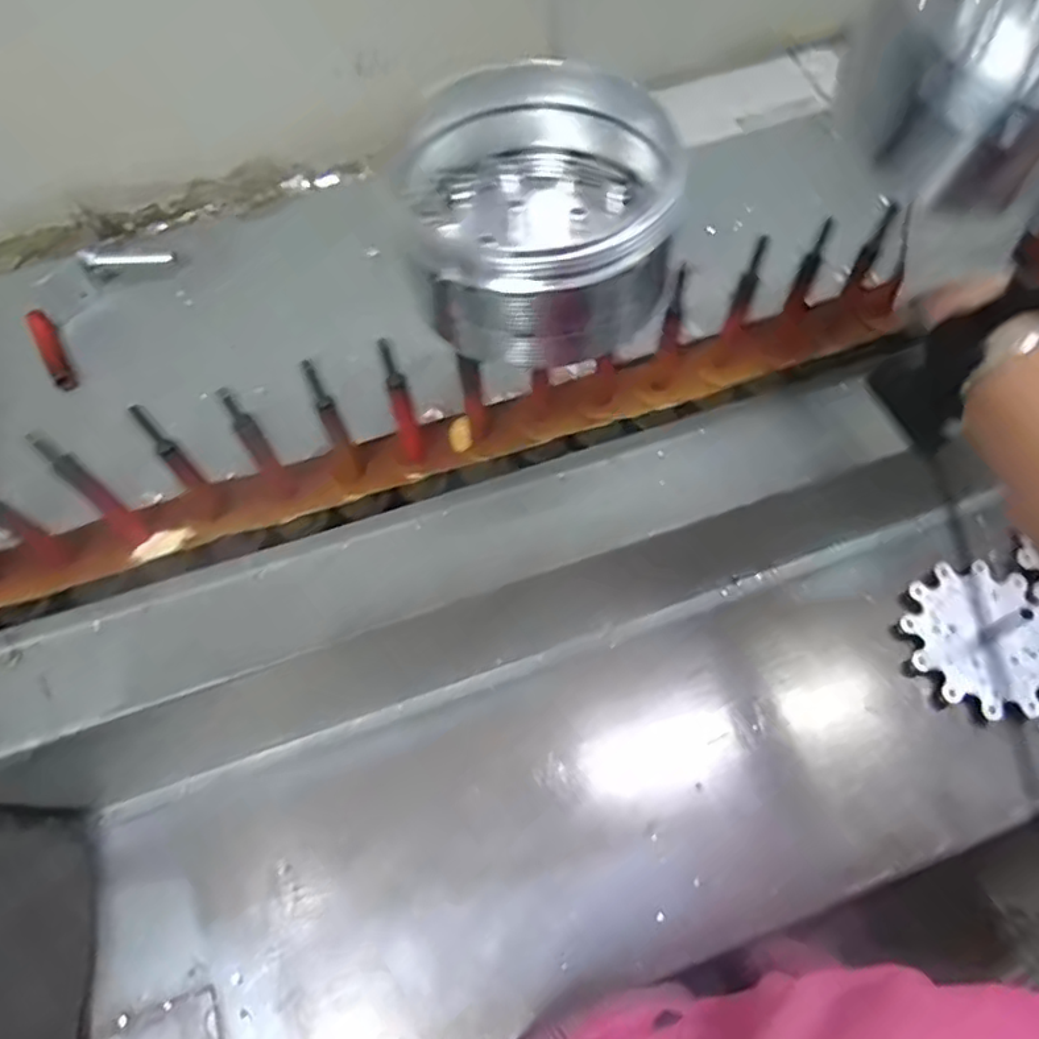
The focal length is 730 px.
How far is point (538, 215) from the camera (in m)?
0.393
